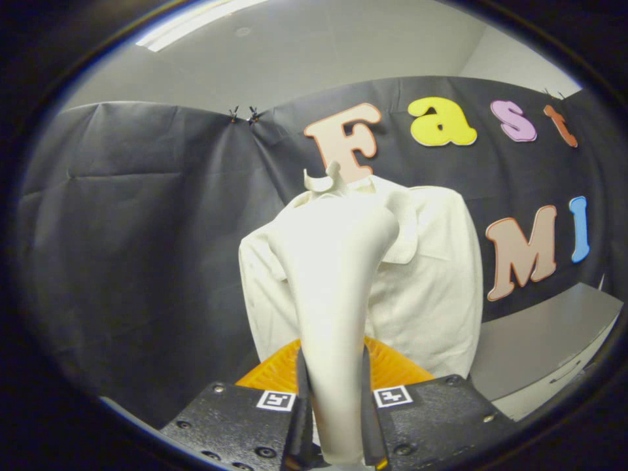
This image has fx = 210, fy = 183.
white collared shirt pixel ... (436, 288)
